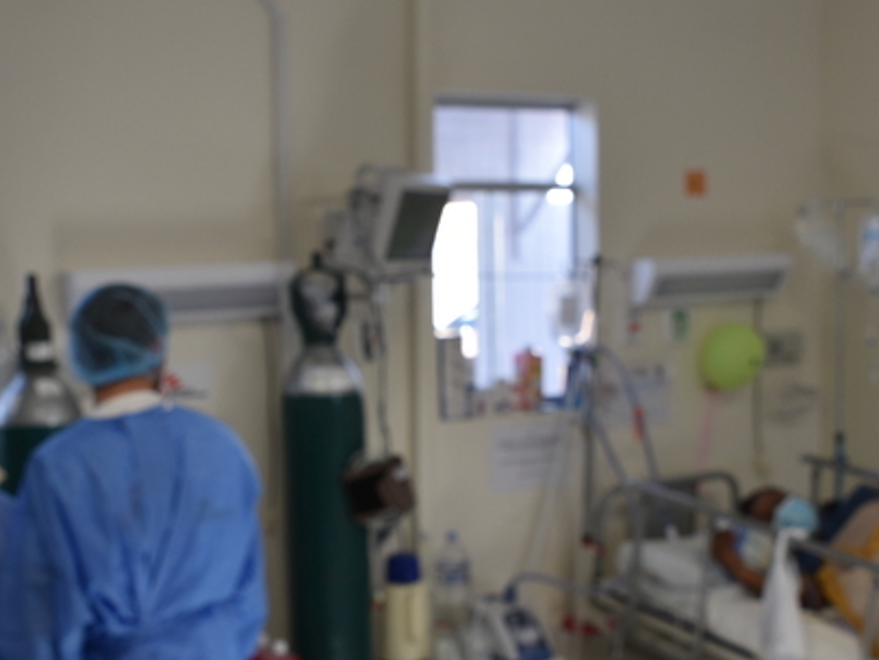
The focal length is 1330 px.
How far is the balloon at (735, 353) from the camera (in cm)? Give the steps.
Edge pixels: (729, 322), (729, 391)
Actual size: about 26.7 cm
Apparent size = 391 - 322 = 69 px
Depth = focal length * actual size / apparent size = 1330 * 26.7 / 69 = 514.7 cm
